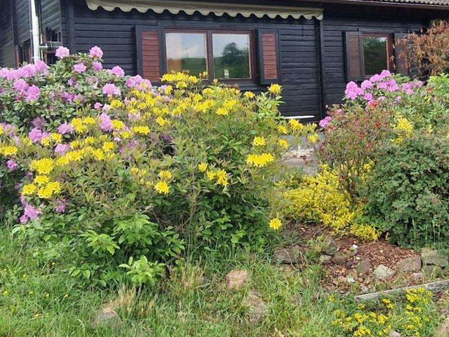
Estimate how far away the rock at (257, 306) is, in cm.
265.6
